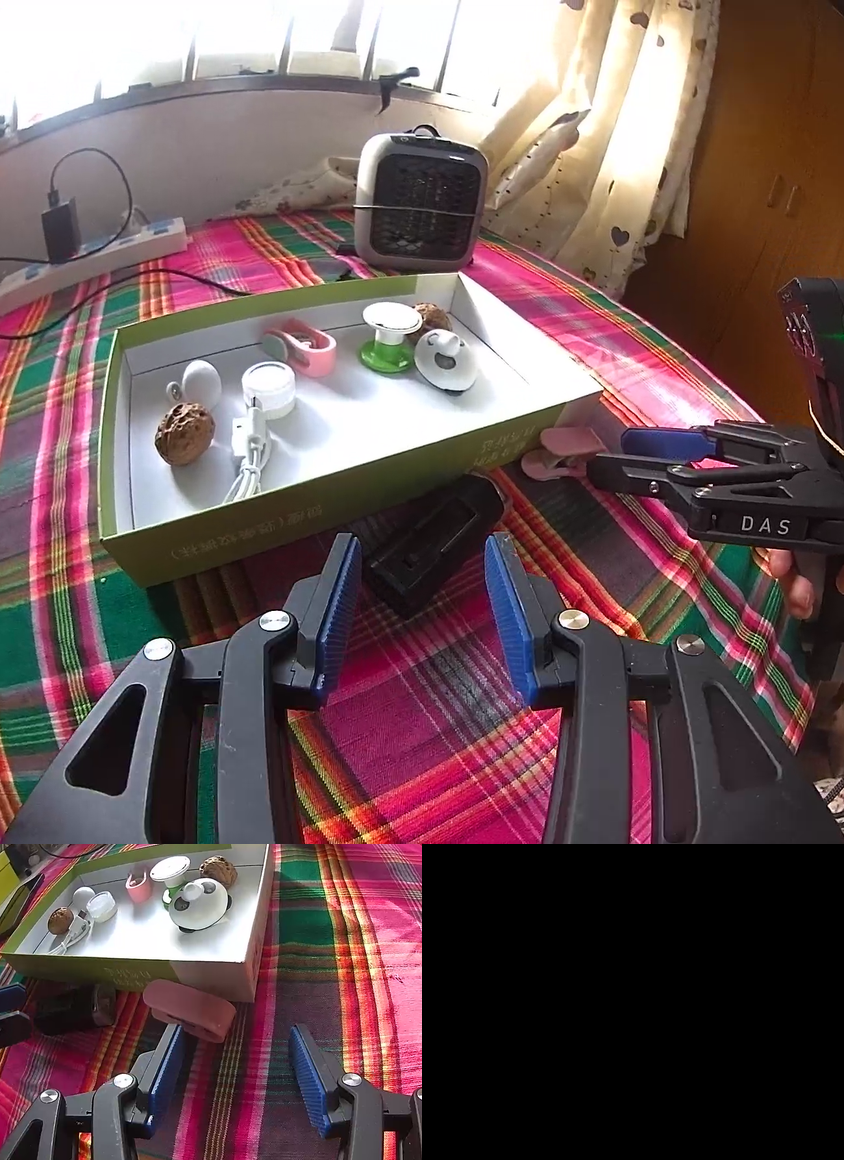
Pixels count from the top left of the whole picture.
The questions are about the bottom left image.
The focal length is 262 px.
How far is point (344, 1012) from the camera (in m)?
0.128
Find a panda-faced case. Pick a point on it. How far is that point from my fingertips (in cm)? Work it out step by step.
Where the fingertips would meet: pixel (236, 1035), depth ≈ 12.9 cm
Panda-faced case: pixel (198, 906), depth ≈ 18.0 cm
Forward = object depth - fingertip depth = 18.0 - 12.9 = 5.1 cm
Right of the fingertips ≈ -2.7 cm
Down from the fingertips ≈ -7.7 cm
Straight-line distance = √(forward² + right² + down²) = √(5.1² + (-2.7)² + (-7.7)²) = 9.6 cm
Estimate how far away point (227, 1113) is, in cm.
10.7
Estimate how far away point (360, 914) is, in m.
0.171
